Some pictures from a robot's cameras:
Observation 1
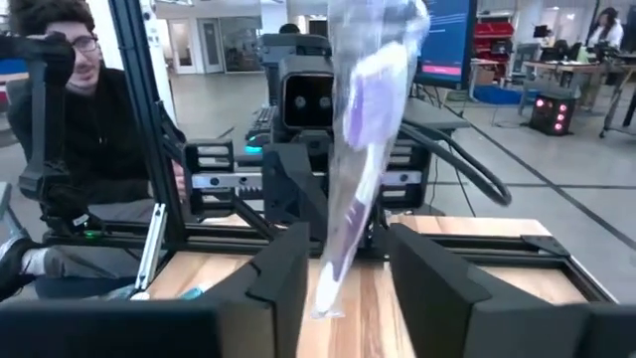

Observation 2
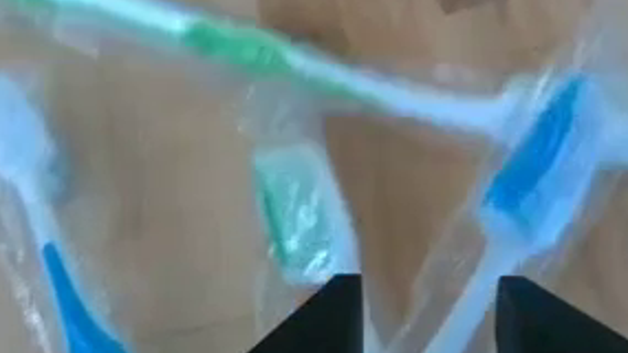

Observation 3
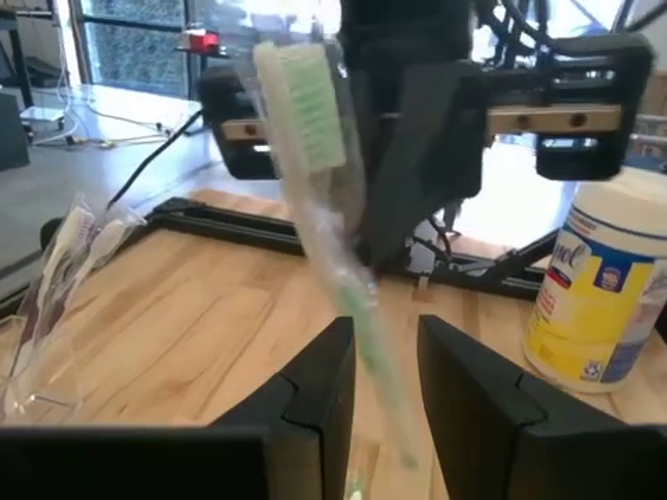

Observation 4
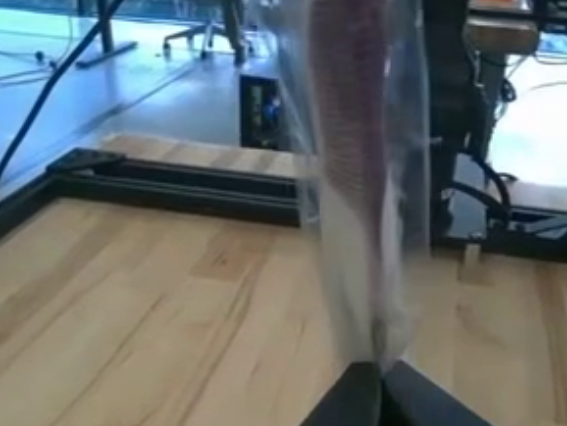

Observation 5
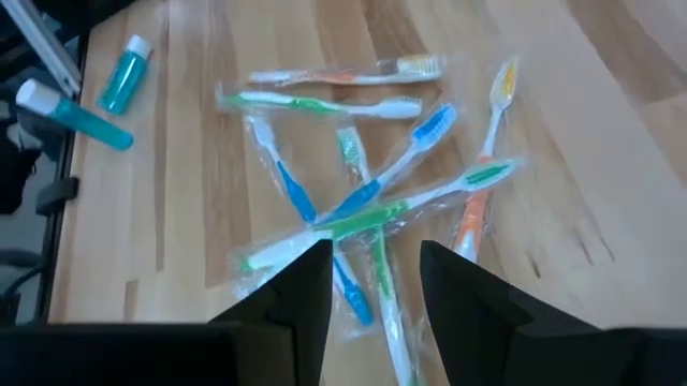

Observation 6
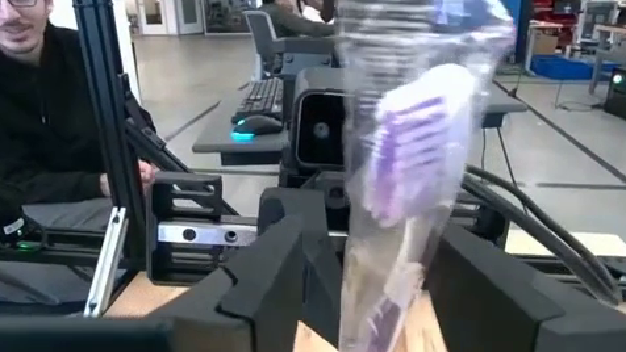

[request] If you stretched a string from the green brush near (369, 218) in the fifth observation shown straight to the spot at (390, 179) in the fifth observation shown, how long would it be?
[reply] About 0.03 m apart.
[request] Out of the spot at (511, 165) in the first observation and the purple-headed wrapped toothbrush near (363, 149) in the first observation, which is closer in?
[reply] The purple-headed wrapped toothbrush near (363, 149) in the first observation, it seems.
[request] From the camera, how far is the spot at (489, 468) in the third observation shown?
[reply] 0.06 m, roughly.
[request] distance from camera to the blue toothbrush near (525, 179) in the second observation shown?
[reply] Roughly 0.14 m from the viewpoint.
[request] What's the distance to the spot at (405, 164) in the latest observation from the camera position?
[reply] Close to 0.08 m.
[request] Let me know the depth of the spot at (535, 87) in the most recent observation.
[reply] The camera is 5.19 m from the spot at (535, 87) in the most recent observation.
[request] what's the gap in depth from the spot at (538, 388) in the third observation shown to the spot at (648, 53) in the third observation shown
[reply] About 0.09 m further away.
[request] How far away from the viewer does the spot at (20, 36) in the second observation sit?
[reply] I'd say 0.20 m.
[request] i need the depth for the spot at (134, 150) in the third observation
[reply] It's about 3.74 m away.
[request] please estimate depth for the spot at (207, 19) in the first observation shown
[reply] Looks like 4.47 m.
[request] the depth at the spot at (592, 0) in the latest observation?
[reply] About 4.69 m.
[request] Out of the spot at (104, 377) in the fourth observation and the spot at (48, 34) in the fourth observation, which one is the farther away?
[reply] The spot at (48, 34) in the fourth observation lies farther out.
